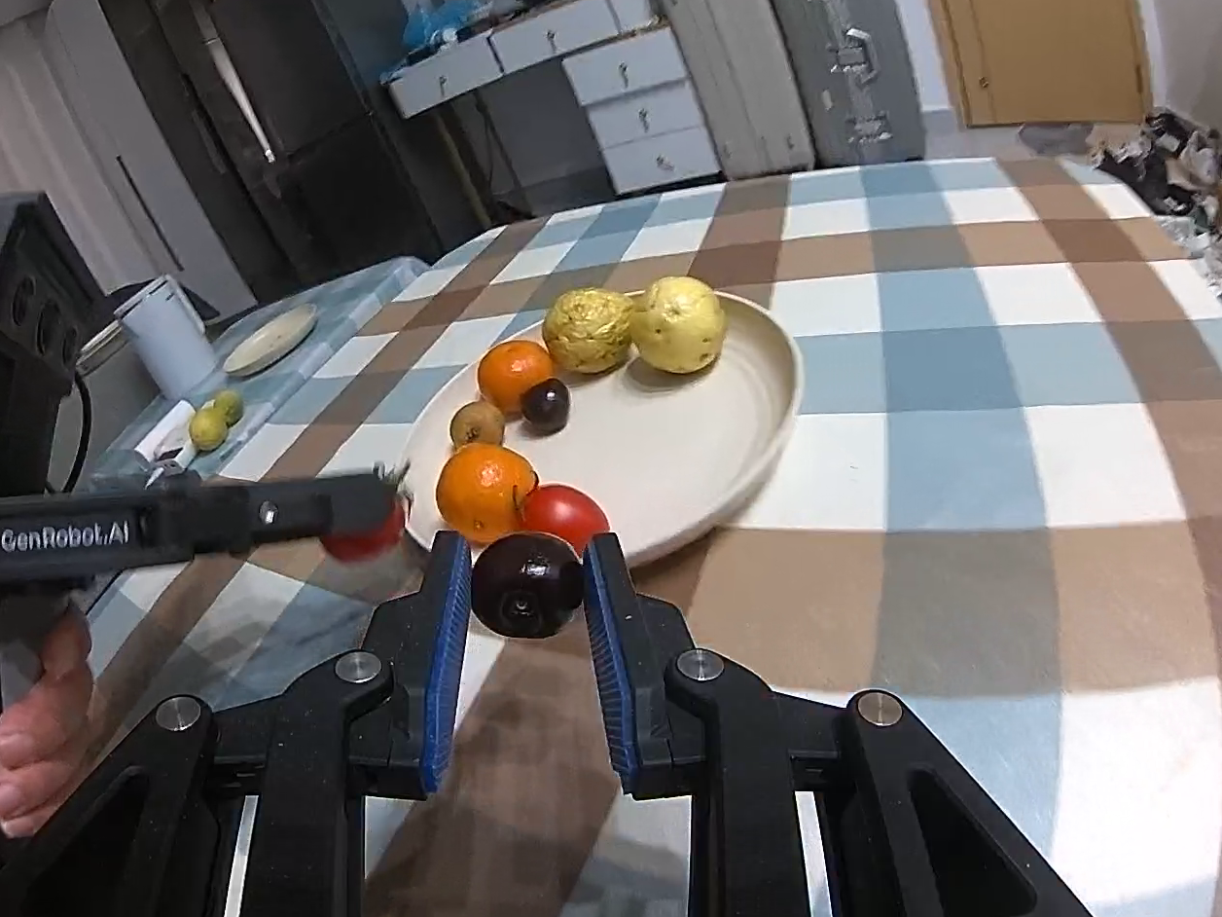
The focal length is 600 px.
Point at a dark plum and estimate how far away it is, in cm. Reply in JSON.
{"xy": [527, 583], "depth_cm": 12.1}
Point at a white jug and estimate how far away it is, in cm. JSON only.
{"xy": [169, 338], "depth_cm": 103.0}
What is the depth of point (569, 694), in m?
0.19
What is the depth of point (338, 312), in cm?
100.4
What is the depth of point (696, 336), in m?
0.27
